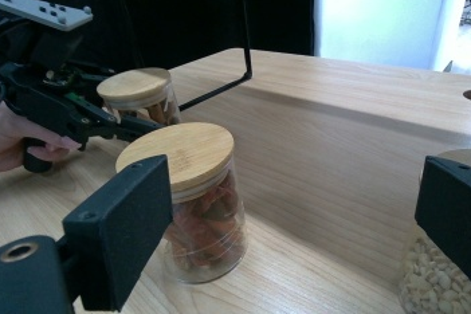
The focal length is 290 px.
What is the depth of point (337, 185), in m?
0.26
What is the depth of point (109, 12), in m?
1.16
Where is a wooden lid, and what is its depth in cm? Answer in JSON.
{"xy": [196, 144], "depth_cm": 17.3}
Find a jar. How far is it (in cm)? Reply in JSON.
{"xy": [205, 235], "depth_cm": 17.3}
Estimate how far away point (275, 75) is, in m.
0.53
